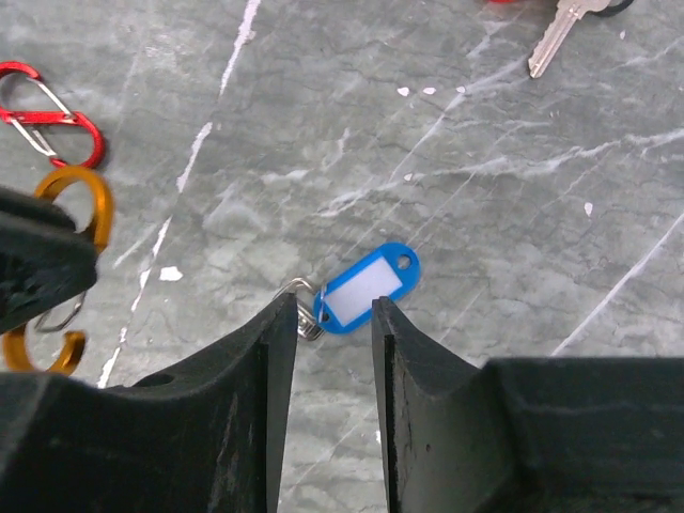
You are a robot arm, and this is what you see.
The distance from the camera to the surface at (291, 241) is 17.3 centimetres.
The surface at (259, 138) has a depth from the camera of 17.1 centimetres.
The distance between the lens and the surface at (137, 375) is 17.2 centimetres.
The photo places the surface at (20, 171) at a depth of 16.7 centimetres.
